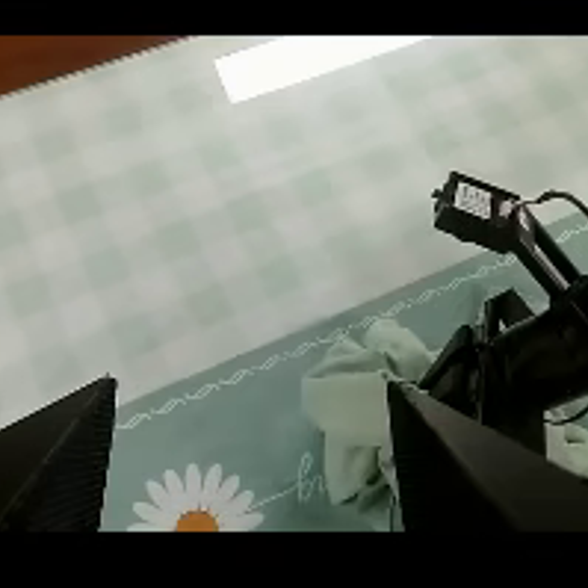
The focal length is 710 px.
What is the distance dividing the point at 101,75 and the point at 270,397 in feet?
1.312

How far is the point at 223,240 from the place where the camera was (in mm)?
714

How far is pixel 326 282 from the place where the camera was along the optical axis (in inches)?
27.99

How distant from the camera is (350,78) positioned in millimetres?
806

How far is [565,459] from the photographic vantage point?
2.135 feet

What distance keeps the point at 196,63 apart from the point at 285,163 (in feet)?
0.521

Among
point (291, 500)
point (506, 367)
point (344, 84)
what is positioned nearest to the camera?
point (506, 367)

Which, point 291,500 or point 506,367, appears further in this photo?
point 291,500

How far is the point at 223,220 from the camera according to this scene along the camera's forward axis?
0.722m

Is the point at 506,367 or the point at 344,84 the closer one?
the point at 506,367

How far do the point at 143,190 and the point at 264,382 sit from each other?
0.773 ft

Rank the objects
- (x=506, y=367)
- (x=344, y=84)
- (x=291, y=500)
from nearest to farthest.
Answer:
(x=506, y=367), (x=291, y=500), (x=344, y=84)

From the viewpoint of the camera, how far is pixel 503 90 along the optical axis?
82.6cm

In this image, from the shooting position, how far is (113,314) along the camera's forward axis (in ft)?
2.206

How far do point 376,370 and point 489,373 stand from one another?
0.649ft

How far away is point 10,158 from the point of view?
71.9cm

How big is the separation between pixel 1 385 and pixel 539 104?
0.652 meters

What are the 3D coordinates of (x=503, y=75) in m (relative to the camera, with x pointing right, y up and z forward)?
(0.243, 0.254, 0.834)

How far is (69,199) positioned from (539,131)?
20.48 inches

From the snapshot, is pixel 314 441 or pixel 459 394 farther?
pixel 314 441

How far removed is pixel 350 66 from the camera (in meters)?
0.813

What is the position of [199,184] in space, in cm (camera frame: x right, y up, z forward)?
(-9.8, 11.4, 73.4)

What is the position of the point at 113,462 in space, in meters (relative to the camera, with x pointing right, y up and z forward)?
(-0.159, -0.149, 0.621)
